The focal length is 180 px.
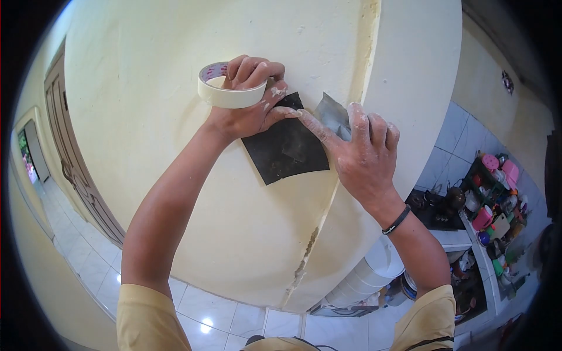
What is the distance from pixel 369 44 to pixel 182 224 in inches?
13.63

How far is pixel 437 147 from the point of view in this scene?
0.908m

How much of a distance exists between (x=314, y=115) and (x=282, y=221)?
25.2 cm

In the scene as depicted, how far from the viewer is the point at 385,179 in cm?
21.0

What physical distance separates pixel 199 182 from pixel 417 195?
52.53 inches

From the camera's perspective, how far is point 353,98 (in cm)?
22.3

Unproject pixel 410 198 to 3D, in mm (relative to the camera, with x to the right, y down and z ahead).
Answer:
(825, 147, 961)

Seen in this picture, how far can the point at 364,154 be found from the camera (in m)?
0.190

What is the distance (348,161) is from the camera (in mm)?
204

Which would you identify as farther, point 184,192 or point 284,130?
point 284,130

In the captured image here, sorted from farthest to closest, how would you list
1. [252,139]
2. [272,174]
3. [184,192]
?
[272,174]
[252,139]
[184,192]

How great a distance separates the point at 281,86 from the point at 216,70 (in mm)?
90

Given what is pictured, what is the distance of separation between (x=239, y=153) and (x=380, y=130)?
0.228 metres

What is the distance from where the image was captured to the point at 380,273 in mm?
518

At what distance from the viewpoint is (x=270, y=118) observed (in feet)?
0.747

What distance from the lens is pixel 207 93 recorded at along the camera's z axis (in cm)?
16.2

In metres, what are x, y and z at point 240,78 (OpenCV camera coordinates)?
(-0.054, -0.120, 0.193)

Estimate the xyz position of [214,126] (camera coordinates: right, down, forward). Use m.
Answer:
(-0.097, -0.069, 0.230)

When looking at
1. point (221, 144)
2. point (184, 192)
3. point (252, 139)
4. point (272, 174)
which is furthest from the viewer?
point (272, 174)

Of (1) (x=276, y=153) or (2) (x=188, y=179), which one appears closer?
(2) (x=188, y=179)

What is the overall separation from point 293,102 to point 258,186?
18.3 cm

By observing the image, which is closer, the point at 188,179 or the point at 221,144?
the point at 188,179

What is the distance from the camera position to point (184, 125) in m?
0.285
